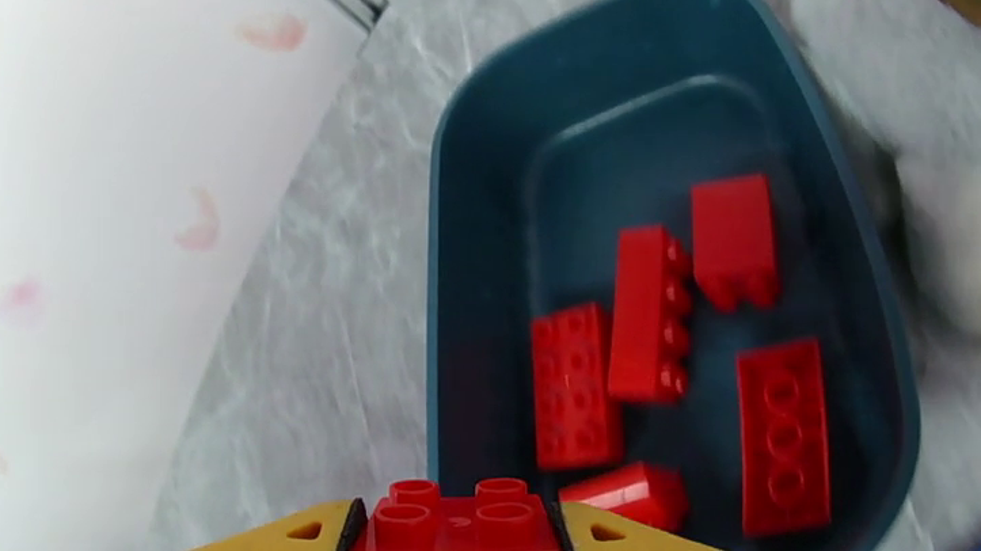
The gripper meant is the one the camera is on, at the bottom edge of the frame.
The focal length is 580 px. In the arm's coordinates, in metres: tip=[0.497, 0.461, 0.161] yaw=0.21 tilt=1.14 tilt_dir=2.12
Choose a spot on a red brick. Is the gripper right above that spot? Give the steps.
Red brick: pixel (460, 546)
Going straight down, the gripper lands at: (465, 528)
Offset right in the image ≈ 0.006 m
Offset up in the image ≈ -0.003 m
Image right, in the arm's axes = (cos(yaw), sin(yaw)) = (cos(0.21), sin(0.21)) = (0.978, 0.208)
Image up, in the arm's axes = (-sin(yaw), cos(yaw)) = (-0.208, 0.978)
Move = offset right × image right + offset up × image up = 0.006 × (0.978, 0.208) + (-0.003) × (-0.208, 0.978) = (0.006, -0.002) m
Goal = tip + move = (0.497, 0.461) + (0.006, -0.002) = (0.503, 0.459) m
Length of the move = √(0.006² + (-0.002)²) = 0.006 m
Lined up (within 0.02 m)? 0.006 < 0.02, so yes
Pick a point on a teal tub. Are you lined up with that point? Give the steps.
Teal tub: pixel (440, 234)
Going straight down, the gripper lands at: (465, 528)
Offset right in the image ≈ -0.065 m
Offset up in the image ≈ 0.124 m
Image right, in the arm's axes = (cos(yaw), sin(yaw)) = (cos(0.21), sin(0.21)) = (0.978, 0.208)
Image up, in the arm's axes = (-sin(yaw), cos(yaw)) = (-0.208, 0.978)
Move = offset right × image right + offset up × image up = -0.065 × (0.978, 0.208) + 0.124 × (-0.208, 0.978) = (-0.089, 0.108) m
Goal = tip + move = (0.497, 0.461) + (-0.089, 0.108) = (0.408, 0.569) m
Length of the move = √((-0.089)² + 0.108²) = 0.140 m
Lined up (within 0.02 m)? 0.140 ≥ 0.02, so no
